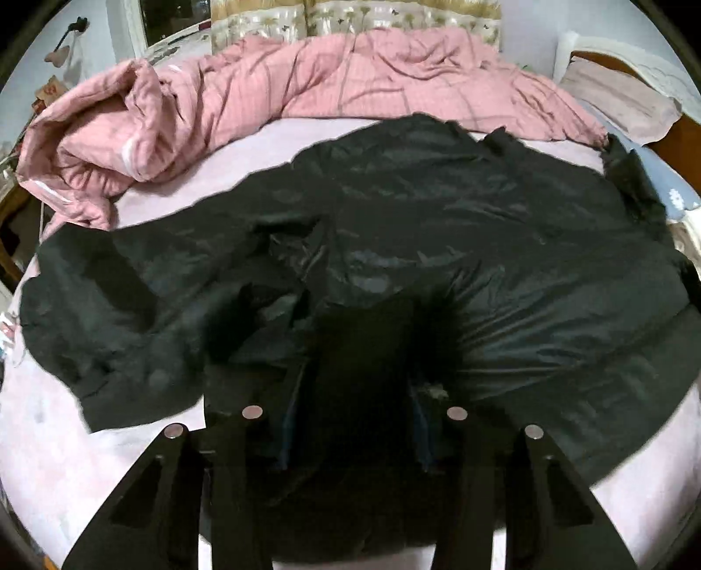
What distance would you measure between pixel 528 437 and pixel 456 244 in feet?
0.522

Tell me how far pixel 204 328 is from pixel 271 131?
1.317ft

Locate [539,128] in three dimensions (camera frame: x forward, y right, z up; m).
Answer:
(0.367, 0.389, 0.334)

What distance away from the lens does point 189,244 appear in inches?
7.66

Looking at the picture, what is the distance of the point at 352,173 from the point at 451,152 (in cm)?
11.5

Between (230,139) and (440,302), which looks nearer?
(440,302)

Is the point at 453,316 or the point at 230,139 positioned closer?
the point at 453,316

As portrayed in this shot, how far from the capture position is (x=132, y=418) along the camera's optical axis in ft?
0.414

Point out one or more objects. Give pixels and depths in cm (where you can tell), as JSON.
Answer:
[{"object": "bed", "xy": [65, 438]}, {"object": "black jacket", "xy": [394, 228], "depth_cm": 20.5}]

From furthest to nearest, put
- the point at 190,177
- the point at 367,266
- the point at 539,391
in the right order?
the point at 190,177 > the point at 367,266 > the point at 539,391

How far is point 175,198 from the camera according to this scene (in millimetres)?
304

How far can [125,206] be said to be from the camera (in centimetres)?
31.2

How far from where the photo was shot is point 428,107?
0.367m

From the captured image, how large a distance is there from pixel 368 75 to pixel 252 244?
43.0cm

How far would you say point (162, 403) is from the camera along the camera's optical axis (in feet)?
0.437

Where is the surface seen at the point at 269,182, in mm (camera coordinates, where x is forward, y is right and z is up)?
(250, -80, 112)

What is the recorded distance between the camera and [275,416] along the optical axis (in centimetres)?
7.5

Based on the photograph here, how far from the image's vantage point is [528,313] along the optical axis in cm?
15.2
